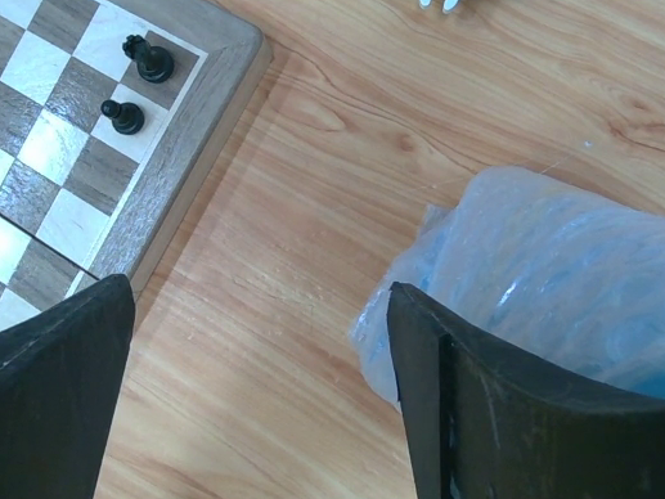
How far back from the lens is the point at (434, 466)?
Estimated at 11 centimetres.

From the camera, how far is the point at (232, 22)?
26 centimetres, roughly.

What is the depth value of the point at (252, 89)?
I'd say 27 centimetres.

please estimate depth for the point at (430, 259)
26 centimetres.

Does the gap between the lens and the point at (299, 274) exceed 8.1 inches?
Yep.

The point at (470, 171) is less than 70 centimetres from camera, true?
Yep.

